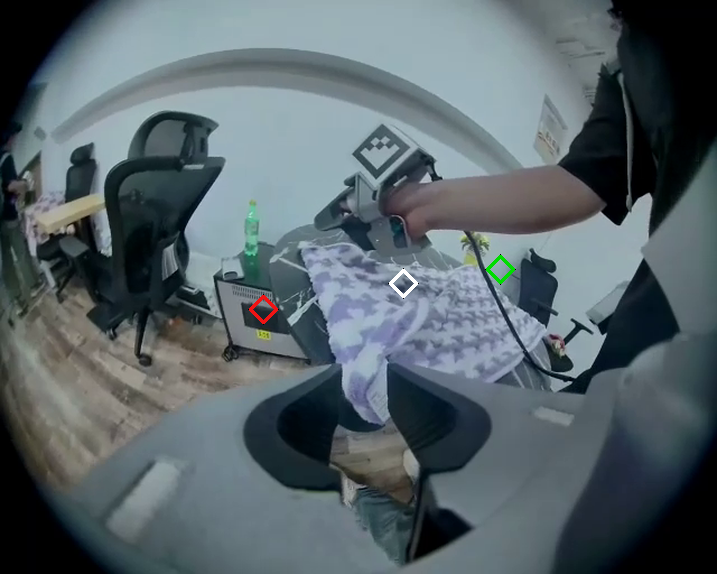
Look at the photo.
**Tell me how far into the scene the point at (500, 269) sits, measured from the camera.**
1.316 metres.

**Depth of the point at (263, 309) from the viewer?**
0.599 metres.

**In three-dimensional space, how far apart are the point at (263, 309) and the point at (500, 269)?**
1.830 metres.

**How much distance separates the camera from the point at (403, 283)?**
0.327 metres.

